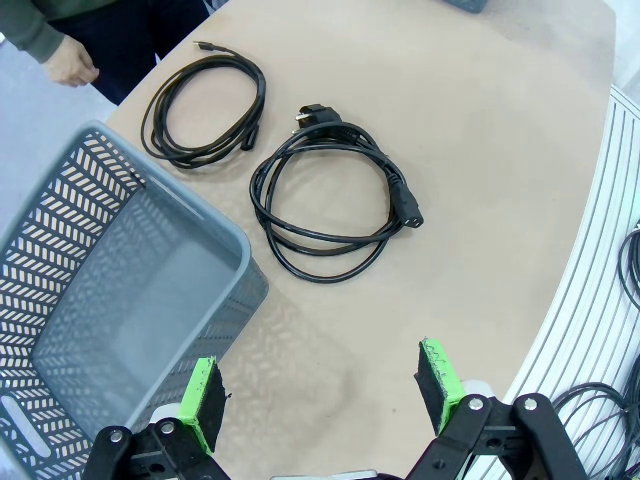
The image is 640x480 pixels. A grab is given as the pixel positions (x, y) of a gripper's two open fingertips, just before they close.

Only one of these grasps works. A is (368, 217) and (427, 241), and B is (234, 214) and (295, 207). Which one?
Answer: A

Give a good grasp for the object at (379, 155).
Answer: [[366, 183], [401, 158]]

